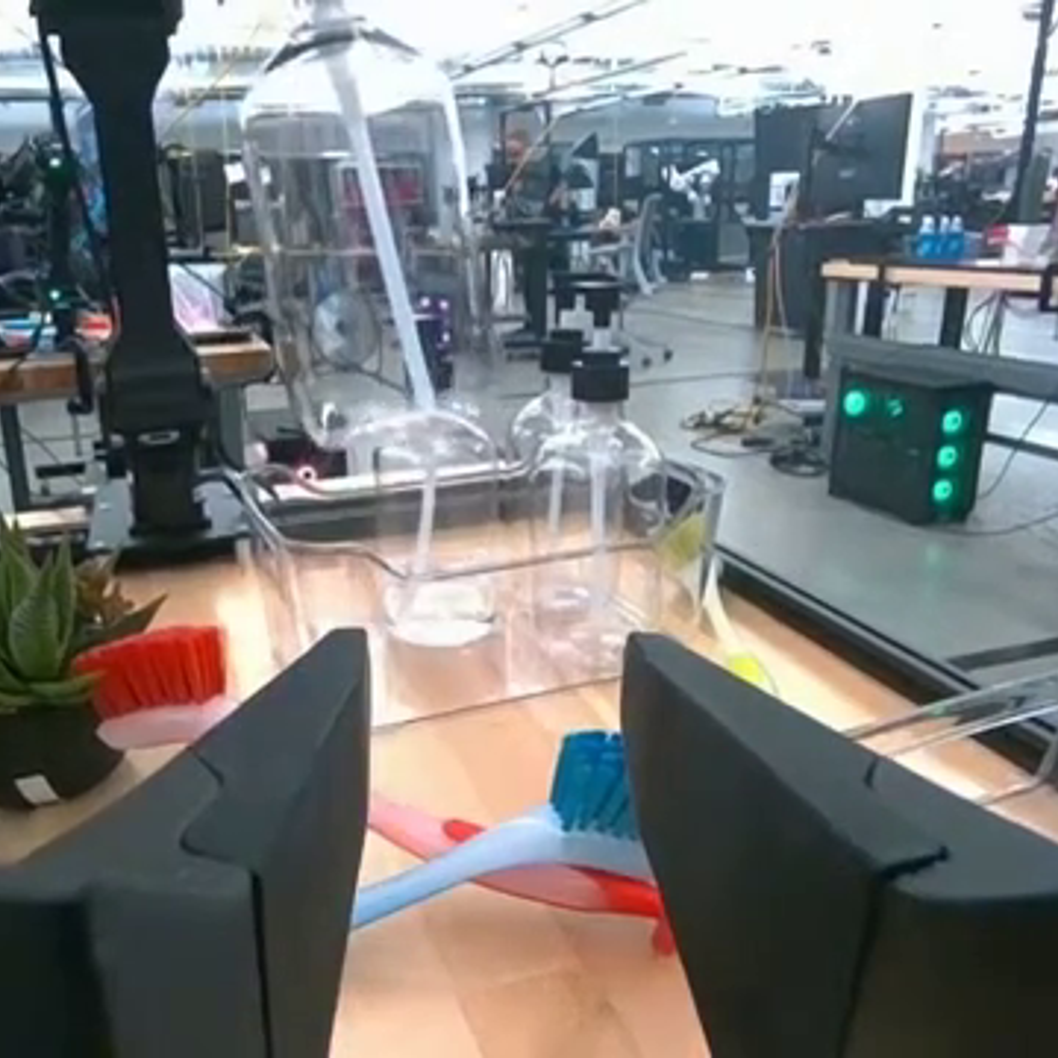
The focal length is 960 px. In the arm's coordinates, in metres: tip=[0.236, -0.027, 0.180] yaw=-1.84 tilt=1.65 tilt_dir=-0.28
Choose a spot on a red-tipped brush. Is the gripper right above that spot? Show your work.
Red-tipped brush: pixel (160, 692)
Where the gripper would land: below the image
Offset right in the image ≈ -0.114 m
Offset up in the image ≈ 0.261 m
Image right, in the arm's axes = (cos(yaw), sin(yaw)) = (cos(-1.84), sin(-1.84)) = (-0.266, -0.964)
Image up, in the arm's axes = (-sin(yaw), cos(yaw)) = (0.964, -0.266)
Move = offset right · image right + offset up · image up = -0.114 · (-0.266, -0.964) + 0.261 · (0.964, -0.266) = (0.282, 0.040) m
Goal = tip + move = (0.236, -0.027) + (0.282, 0.040) = (0.518, 0.013) m
Distance to move = √(0.282² + 0.040²) = 0.285 m
Lined up (within 0.02 m)? 0.285 ≥ 0.02, so no
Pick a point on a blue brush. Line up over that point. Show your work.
Blue brush: pixel (571, 833)
Where the gripper would land: below the image
Offset right in the image ≈ 0.045 m
Offset up in the image ≈ 0.195 m
Image right, in the arm's axes = (cos(yaw), sin(yaw)) = (cos(-1.84), sin(-1.84)) = (-0.266, -0.964)
Image up, in the arm's axes = (-sin(yaw), cos(yaw)) = (0.964, -0.266)
Move = offset right · image right + offset up · image up = 0.045 · (-0.266, -0.964) + 0.195 · (0.964, -0.266) = (0.176, -0.095) m
Goal = tip + move = (0.236, -0.027) + (0.176, -0.095) = (0.412, -0.122) m
Distance to move = √(0.176² + (-0.095)²) = 0.200 m
Lined up before moving (within 0.02 m)? 0.200 ≥ 0.02, so no
